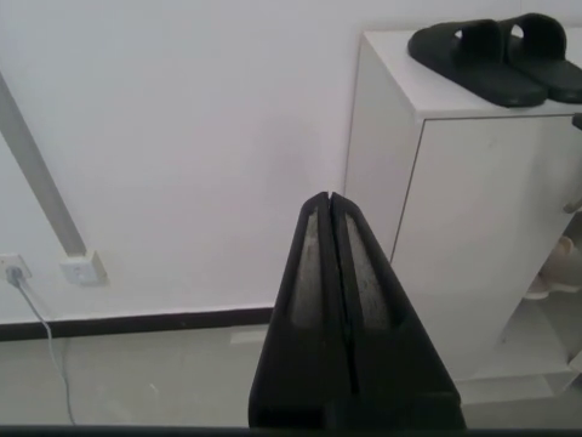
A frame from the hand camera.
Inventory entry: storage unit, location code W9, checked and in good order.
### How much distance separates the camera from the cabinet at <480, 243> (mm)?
437 millimeters.

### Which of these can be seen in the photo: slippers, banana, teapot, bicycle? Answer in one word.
Slippers

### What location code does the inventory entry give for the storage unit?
The location code given is W9.

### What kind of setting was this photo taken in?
Indoors, in a white-walled room

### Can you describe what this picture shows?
A black gripper points toward a white wall, with a white cabinet on the right that has a pair of black slides on top, and a cable plugged in on the left.

